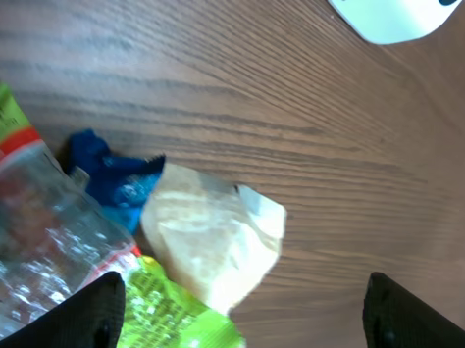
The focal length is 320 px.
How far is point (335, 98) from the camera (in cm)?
29.7
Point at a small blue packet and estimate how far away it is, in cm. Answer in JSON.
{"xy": [118, 179], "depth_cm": 16.5}
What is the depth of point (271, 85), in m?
0.253
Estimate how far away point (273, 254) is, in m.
0.281
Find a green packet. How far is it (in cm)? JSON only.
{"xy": [173, 324], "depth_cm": 17.0}
